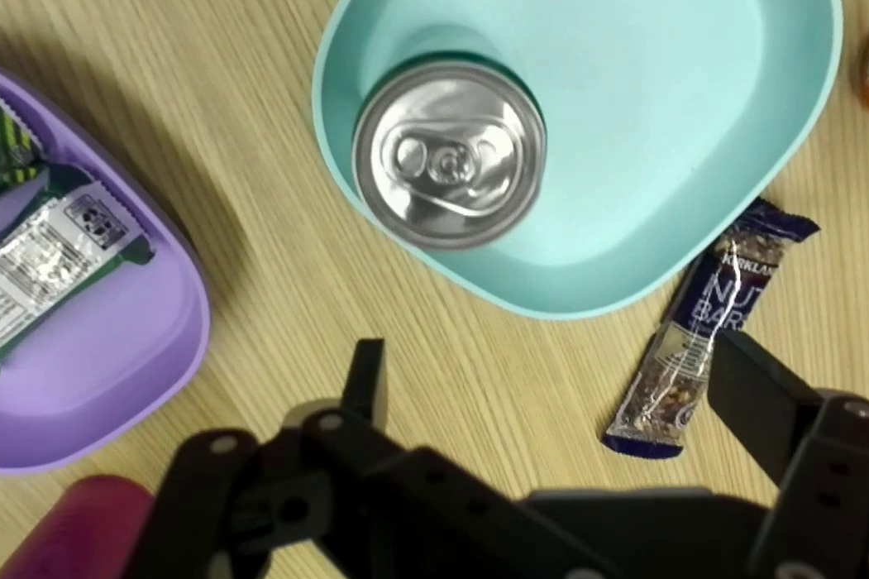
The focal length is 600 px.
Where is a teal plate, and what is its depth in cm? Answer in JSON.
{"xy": [644, 274], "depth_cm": 28.3}
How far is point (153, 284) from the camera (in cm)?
29.5
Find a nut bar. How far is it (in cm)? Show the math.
Pixel: (682, 364)
Endpoints: (626, 454), (777, 208)
Apparent size = √((777 - 626)² + (454 - 208)²) = 289 px
Actual size ≈ 15.8 cm
Distance = focal length · actual size / apparent size = 600 · 15.8 / 289 = 32.8 cm
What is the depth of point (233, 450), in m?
0.10
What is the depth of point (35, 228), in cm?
25.2
